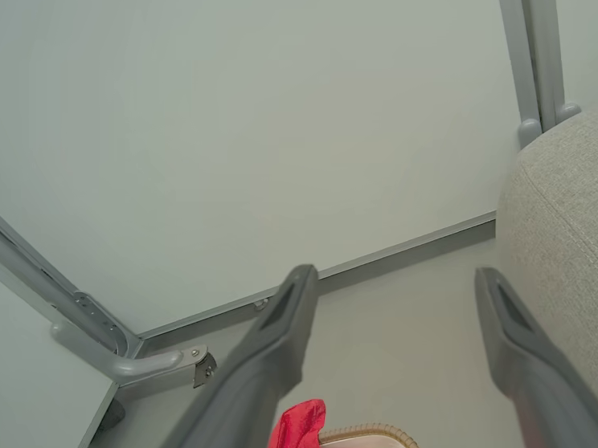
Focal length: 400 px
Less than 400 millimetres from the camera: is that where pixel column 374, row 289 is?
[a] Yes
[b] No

[b] No

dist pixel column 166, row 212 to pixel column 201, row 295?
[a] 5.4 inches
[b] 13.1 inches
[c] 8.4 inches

[c] 8.4 inches

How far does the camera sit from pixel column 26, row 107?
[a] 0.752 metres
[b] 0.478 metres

[a] 0.752 metres

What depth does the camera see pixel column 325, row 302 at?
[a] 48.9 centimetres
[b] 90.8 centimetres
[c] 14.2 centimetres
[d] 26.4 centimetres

[b] 90.8 centimetres

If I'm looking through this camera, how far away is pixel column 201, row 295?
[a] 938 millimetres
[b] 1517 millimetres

[a] 938 millimetres

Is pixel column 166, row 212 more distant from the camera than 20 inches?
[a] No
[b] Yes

[b] Yes

